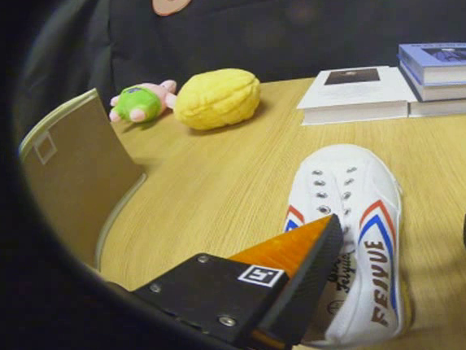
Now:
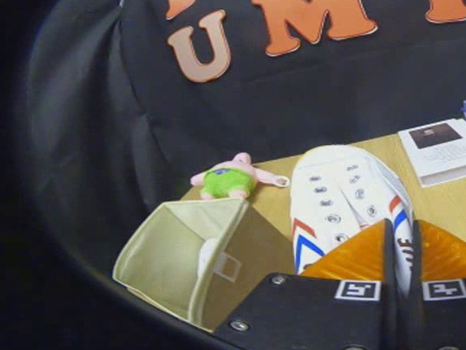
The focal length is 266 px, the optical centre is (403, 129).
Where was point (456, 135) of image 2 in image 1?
[375, 78]
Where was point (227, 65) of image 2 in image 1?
[189, 0]
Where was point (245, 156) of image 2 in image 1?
[170, 83]
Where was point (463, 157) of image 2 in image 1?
[363, 96]
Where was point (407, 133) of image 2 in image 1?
[328, 73]
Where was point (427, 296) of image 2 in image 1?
on the gripper
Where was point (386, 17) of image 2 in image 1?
out of view
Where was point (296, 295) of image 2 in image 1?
on the gripper
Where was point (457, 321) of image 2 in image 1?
on the gripper
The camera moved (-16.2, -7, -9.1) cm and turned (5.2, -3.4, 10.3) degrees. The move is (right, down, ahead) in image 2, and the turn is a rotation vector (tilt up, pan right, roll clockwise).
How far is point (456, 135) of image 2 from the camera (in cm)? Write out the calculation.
Match in image 1: (375, 78)
Lens distortion: too large to triangulate
Depth ≈ 62.2 cm
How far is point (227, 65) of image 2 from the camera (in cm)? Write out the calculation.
Match in image 1: (189, 0)
Lens distortion: too large to triangulate
Depth ≈ 73.5 cm
